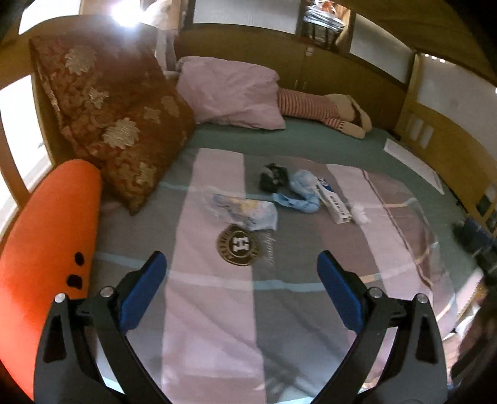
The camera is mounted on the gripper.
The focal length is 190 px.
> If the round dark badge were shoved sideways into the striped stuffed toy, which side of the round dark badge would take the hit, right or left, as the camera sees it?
Right
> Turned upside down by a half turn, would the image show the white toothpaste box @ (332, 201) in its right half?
No
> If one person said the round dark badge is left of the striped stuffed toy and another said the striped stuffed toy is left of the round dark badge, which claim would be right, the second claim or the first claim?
The first claim
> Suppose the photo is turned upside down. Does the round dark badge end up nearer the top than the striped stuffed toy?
Yes
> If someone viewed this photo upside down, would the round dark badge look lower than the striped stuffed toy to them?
No
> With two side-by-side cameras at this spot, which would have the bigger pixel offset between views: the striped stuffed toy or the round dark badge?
The round dark badge
